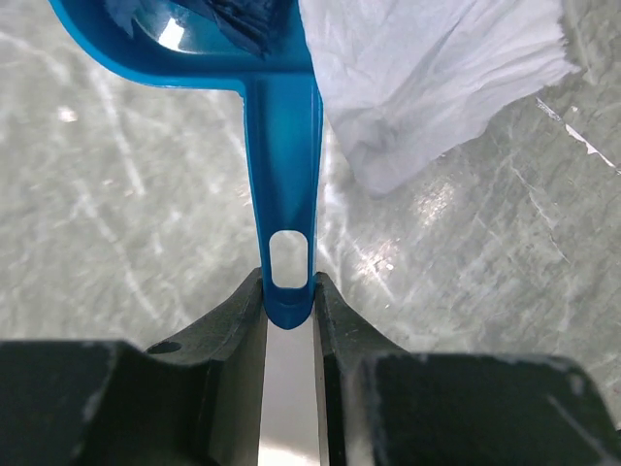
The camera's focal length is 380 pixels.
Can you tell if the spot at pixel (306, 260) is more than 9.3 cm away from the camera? Yes.
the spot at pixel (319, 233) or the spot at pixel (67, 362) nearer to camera spot at pixel (67, 362)
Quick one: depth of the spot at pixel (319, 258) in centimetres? 25.5
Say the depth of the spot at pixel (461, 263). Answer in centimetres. 24.0
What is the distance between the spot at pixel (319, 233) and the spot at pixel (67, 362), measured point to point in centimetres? 21.7
